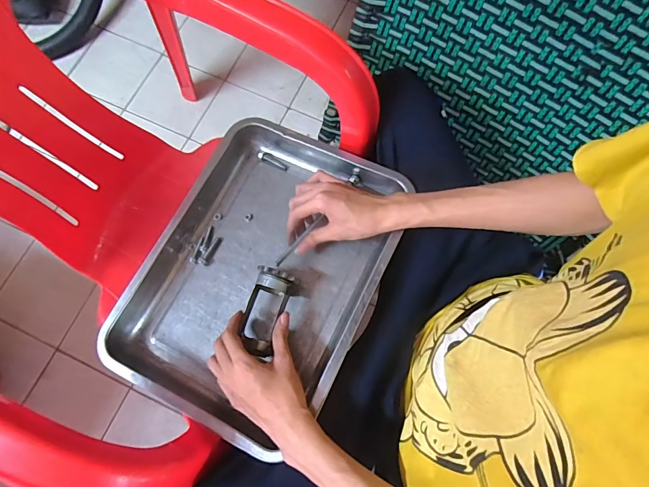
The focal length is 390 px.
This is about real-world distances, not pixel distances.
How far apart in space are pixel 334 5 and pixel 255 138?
0.84m

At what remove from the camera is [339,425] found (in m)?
0.49

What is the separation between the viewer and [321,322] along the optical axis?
522 mm

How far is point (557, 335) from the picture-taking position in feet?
0.88

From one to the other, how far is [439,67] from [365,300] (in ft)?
1.64

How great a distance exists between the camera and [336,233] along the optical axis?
0.50 meters

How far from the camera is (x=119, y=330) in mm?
518

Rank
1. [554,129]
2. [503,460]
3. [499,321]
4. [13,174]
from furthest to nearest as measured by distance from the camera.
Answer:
1. [554,129]
2. [13,174]
3. [499,321]
4. [503,460]

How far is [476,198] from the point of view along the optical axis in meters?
0.44

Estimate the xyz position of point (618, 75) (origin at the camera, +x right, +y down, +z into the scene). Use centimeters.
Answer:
(45.8, -26.0, 60.3)

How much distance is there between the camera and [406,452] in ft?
1.39

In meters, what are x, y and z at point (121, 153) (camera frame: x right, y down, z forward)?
(-0.292, -0.129, 0.558)

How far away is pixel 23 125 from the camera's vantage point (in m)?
0.44

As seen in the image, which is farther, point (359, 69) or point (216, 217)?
point (216, 217)

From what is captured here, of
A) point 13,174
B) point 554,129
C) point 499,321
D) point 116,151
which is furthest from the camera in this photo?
point 554,129

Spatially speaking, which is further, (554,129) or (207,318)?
(554,129)

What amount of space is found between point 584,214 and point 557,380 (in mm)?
240

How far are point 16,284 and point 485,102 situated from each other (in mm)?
1128

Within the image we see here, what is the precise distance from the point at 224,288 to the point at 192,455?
20.8 cm

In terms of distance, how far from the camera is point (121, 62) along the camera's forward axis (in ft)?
3.73

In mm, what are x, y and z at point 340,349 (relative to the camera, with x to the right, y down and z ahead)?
(19, 126, 464)

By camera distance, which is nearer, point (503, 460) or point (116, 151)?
point (503, 460)
